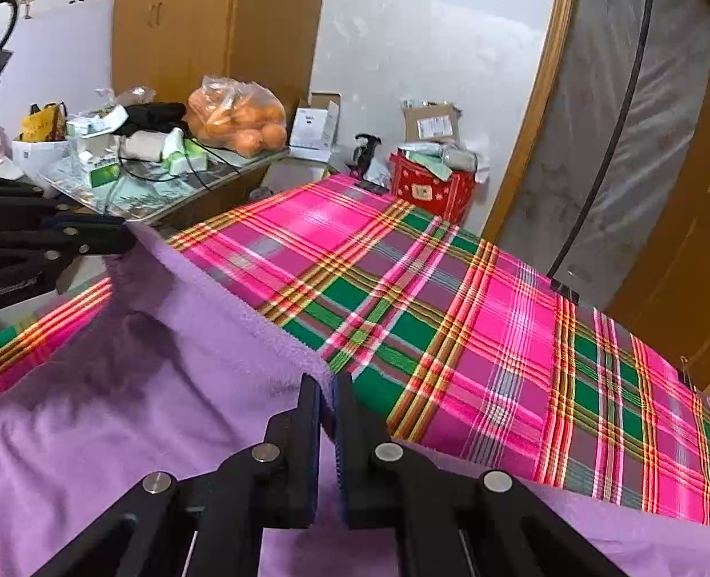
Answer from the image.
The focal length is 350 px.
Query: For the log: distance between the plaid cloth seen at x=502, y=319 and the garment seen at x=131, y=404?
[A] 35.0 centimetres [B] 58.6 centimetres
Result: A
Query: Check whether the distance from the camera to the garment seen at x=131, y=404 is below 50 centimetres.
[A] No [B] Yes
Result: B
Query: Estimate how far from the lens pixel x=492, y=295 is.
[A] 20.2 centimetres [B] 10.6 centimetres [C] 38.4 centimetres
Result: C
